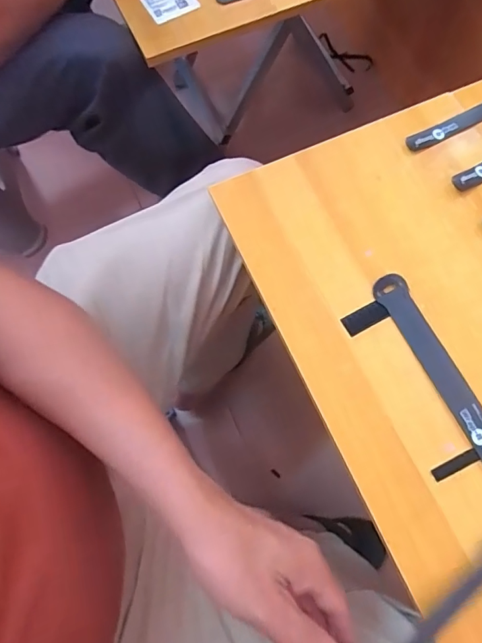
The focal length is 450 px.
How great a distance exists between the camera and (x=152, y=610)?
0.414 meters

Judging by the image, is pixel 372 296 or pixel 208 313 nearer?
pixel 372 296

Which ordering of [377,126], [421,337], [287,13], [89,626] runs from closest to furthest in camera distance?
[89,626] → [421,337] → [377,126] → [287,13]

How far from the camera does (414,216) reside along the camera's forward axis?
17.18 inches

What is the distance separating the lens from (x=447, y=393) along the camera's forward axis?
39.0 centimetres

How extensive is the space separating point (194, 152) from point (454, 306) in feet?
1.374

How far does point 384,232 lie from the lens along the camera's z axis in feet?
1.404

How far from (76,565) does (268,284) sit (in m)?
0.263

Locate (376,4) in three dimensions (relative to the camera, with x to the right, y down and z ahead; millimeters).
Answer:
(319, -742, 943)

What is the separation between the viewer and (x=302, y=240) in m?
0.424

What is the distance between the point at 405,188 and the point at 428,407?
0.222 meters

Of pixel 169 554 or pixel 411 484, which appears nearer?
pixel 411 484

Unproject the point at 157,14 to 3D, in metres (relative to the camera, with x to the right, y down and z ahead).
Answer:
(-0.099, -0.379, 0.520)

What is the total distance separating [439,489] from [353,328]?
14.9cm

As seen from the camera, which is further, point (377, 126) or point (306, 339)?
point (377, 126)

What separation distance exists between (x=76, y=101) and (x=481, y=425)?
558 mm

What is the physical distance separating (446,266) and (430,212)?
61 mm

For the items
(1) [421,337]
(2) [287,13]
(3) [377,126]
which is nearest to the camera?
(1) [421,337]

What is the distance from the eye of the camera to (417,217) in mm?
436

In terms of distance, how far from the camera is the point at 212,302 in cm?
49.4

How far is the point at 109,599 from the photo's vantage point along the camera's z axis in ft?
1.254

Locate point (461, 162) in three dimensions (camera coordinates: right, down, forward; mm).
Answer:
(238, -173, 444)

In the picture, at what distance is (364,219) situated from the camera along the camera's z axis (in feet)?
1.412
